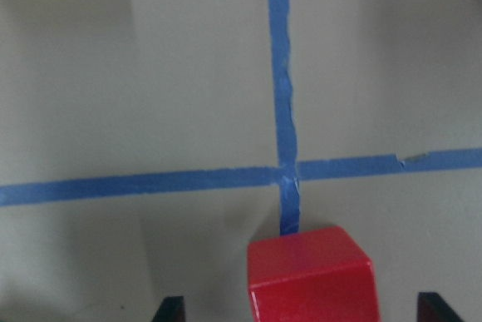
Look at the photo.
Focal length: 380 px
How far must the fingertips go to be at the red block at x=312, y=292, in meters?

0.008m

